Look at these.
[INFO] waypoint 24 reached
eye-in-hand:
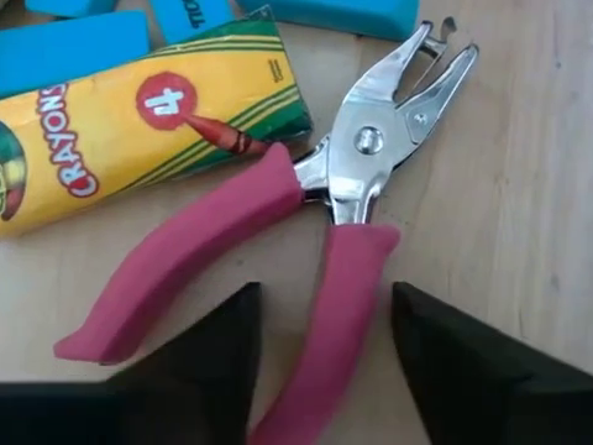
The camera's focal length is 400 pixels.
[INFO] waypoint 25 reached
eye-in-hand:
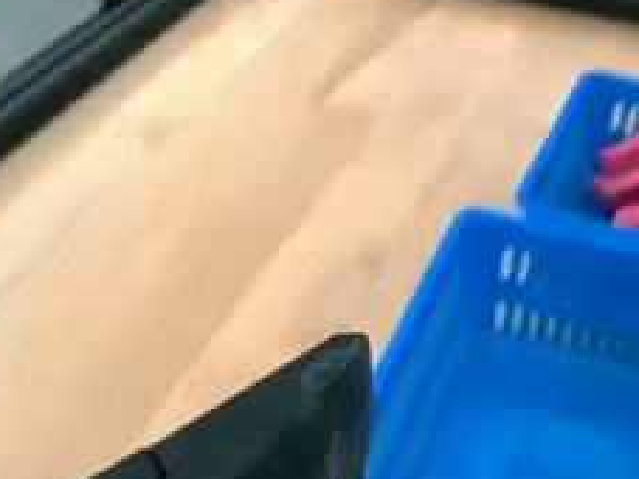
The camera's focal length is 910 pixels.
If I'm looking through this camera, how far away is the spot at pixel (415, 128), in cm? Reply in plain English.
48.7cm.
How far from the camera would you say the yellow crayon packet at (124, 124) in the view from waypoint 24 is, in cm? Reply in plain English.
The camera is 9.1cm from the yellow crayon packet at (124, 124) in the view from waypoint 24.
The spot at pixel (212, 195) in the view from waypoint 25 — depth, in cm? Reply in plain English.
45.6cm, roughly.
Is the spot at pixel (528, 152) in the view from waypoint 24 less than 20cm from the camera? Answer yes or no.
yes
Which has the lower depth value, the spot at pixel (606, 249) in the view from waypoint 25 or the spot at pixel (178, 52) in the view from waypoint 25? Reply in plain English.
The spot at pixel (606, 249) in the view from waypoint 25.
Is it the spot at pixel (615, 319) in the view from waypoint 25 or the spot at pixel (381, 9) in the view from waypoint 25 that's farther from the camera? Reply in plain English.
The more distant is the spot at pixel (381, 9) in the view from waypoint 25.
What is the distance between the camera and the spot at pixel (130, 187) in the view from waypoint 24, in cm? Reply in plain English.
Maybe 9.5cm.
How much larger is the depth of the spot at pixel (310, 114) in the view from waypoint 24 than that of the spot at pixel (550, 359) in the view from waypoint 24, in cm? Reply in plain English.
The spot at pixel (310, 114) in the view from waypoint 24 sits 4.4cm further back.
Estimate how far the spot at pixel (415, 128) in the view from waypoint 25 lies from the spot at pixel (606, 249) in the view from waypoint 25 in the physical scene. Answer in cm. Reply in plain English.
I'd say 18.2cm.
